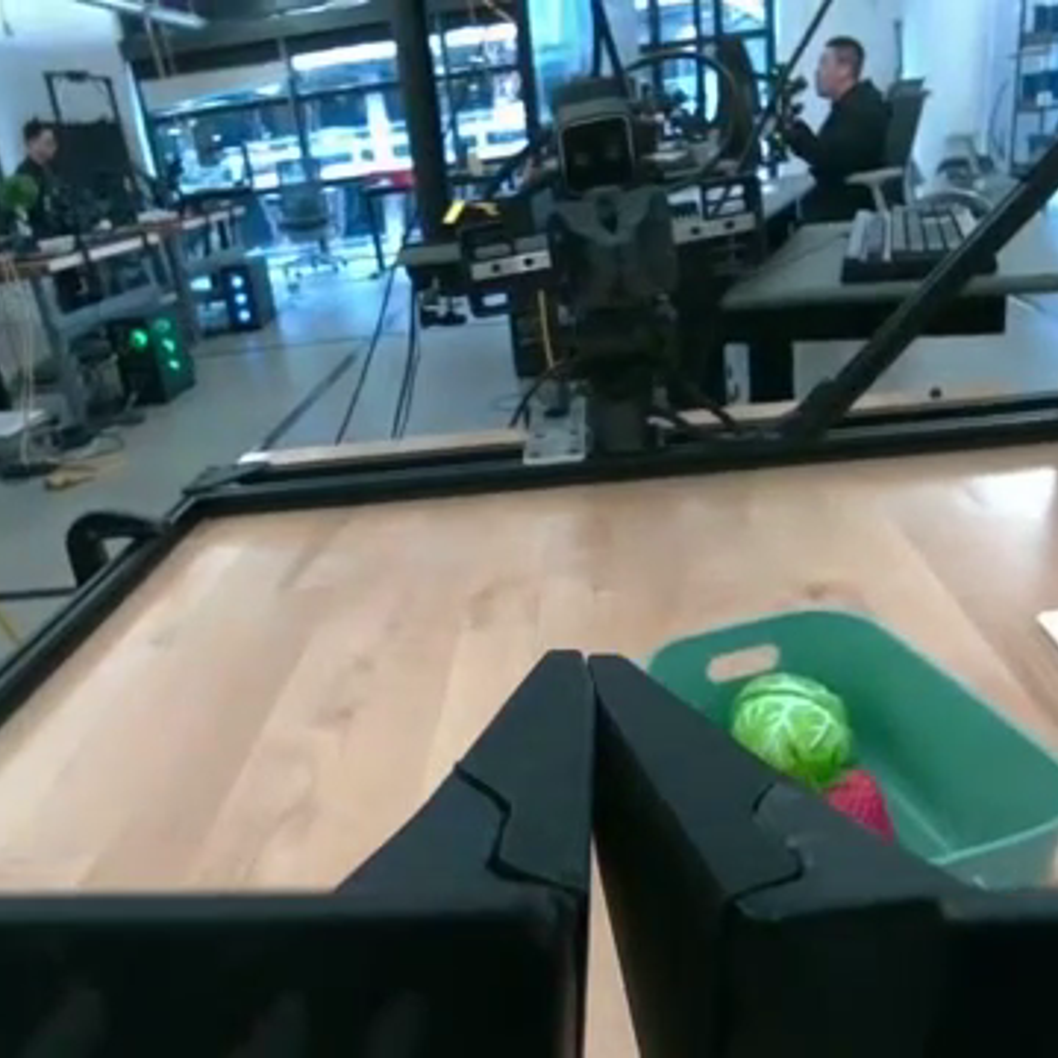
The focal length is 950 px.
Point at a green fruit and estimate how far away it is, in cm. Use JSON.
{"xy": [789, 730], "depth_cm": 37.0}
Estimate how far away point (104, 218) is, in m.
4.460
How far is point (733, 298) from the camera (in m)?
1.118
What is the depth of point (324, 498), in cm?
80.7
